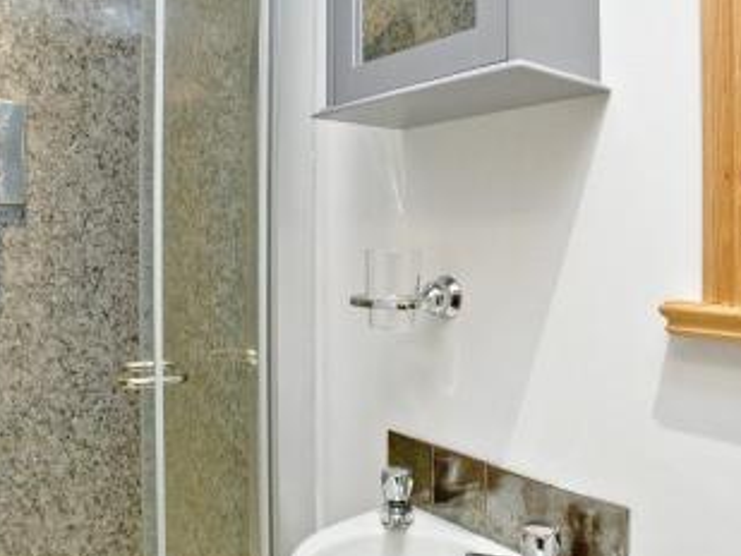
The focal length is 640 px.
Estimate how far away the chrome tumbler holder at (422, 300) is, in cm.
109.6
